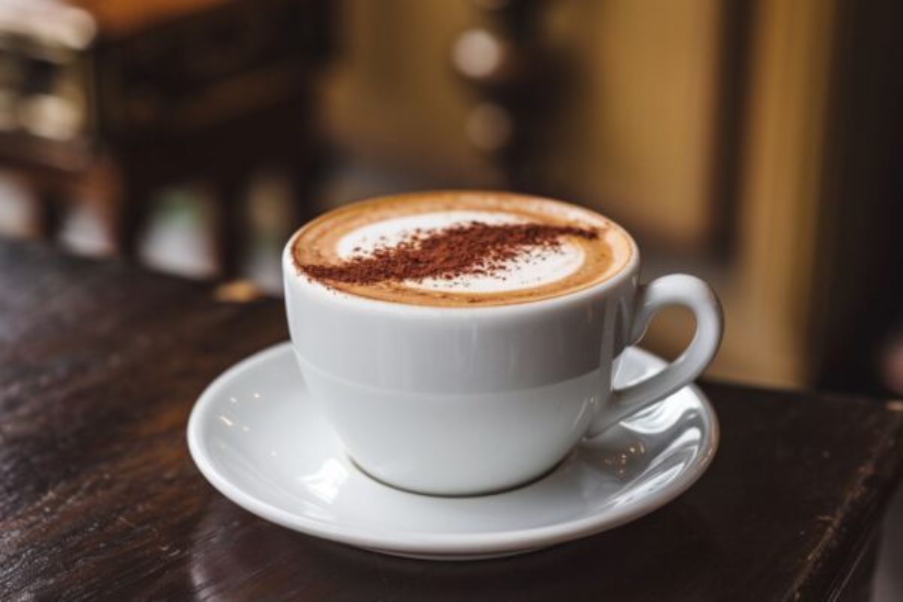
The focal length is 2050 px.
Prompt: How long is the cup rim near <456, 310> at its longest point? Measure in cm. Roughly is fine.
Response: 10 cm.

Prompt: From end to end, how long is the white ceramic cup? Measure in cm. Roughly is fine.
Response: 11 cm.

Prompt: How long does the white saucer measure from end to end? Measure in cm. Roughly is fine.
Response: 14 cm.

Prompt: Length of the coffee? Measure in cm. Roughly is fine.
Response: 10 cm.

